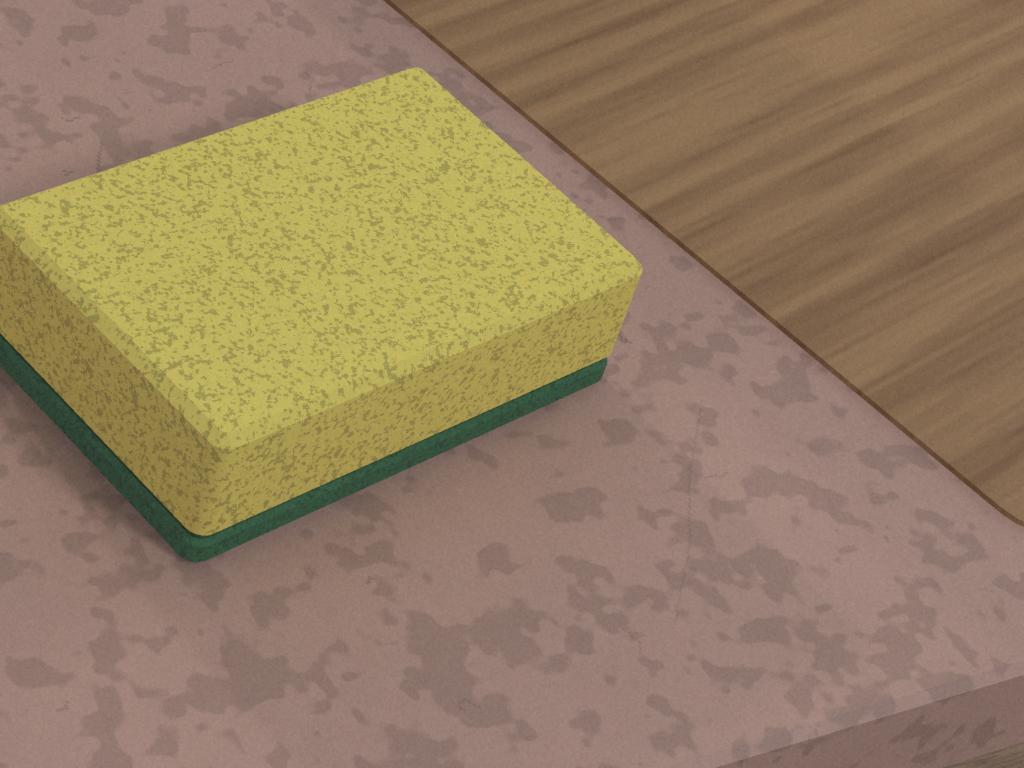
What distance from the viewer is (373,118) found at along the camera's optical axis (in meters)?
0.569

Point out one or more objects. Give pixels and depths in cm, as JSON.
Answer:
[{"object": "sponge", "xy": [303, 306], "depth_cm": 52.2}]

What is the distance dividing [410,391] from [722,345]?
9.7cm

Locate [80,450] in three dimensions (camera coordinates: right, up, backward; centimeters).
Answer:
(-7.9, -1.2, -52.3)

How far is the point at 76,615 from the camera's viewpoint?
1.625ft

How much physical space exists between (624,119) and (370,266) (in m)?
0.127

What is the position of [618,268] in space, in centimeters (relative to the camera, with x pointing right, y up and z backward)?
(2.1, 2.2, -55.4)

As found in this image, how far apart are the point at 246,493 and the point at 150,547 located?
0.070 ft

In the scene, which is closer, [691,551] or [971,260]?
[691,551]

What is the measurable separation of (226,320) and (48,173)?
86 millimetres

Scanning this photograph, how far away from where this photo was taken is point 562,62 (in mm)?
655

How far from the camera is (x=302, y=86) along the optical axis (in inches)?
24.59

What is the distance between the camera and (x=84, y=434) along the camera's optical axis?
1.708 feet

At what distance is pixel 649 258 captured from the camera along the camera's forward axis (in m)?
0.612

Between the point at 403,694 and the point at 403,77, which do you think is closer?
the point at 403,694

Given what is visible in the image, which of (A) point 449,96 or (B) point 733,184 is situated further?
(B) point 733,184

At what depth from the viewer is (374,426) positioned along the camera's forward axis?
0.522 meters

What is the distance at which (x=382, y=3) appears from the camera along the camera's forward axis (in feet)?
2.152
